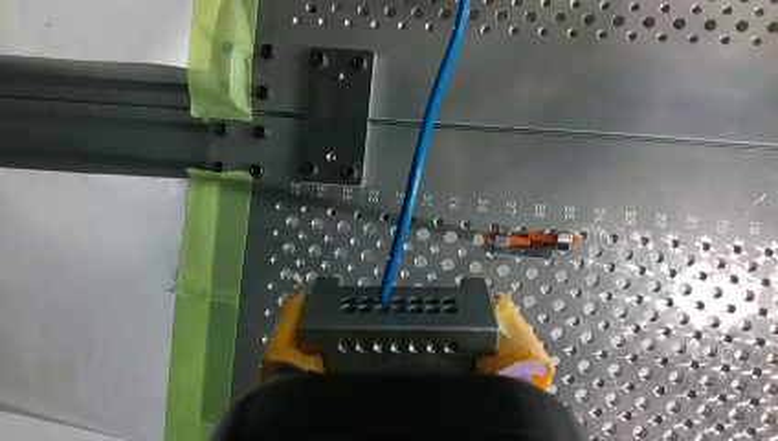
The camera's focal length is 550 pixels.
**Question:** i need the depth for the dark bolted plate at (336, 114)
(Unit: cm) Leave out the unit.
**Answer:** 40.8

**Question:** Whats the length of the dark bolted plate at (336, 114)
(Unit: cm) Leave out the unit.
**Answer:** 9.8

**Question:** Give your best guess for how wide the dark bolted plate at (336, 114) is. (Unit: cm) Leave out the unit.
**Answer:** 5.0

**Question:** How far does the perforated table at (643, 366) sit from the dark bolted plate at (336, 114) (cm)? Leave out the unit.
**Answer:** 27.9

